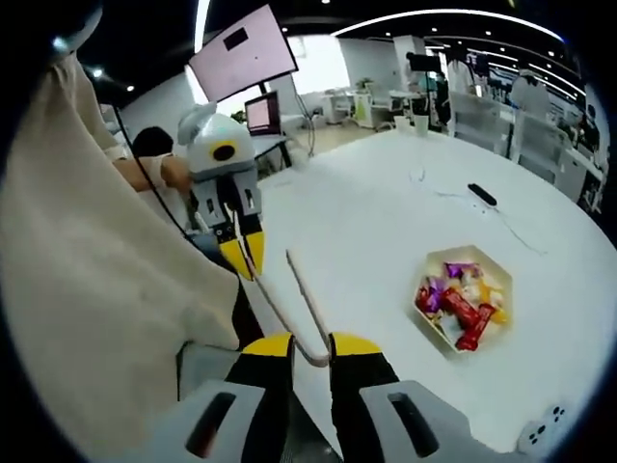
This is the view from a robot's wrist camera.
What is the distance between the camera and the white bench at 375,221?
[a] 480 millimeters [b] 724 millimeters [c] 319 millimeters
[a]
How far does the camera sit from pixel 443,145?
[a] 751 millimeters [b] 1192 millimeters [c] 473 millimeters
[a]
Can you measure pixel 407,201 to the white bench at 375,221?
[a] 263 millimeters [b] 125 millimeters [c] 1167 millimeters [d] 554 millimeters
[b]
Less than 200 millimeters from the camera: is that where pixel 245,285 is?
[a] No [b] Yes
[a]
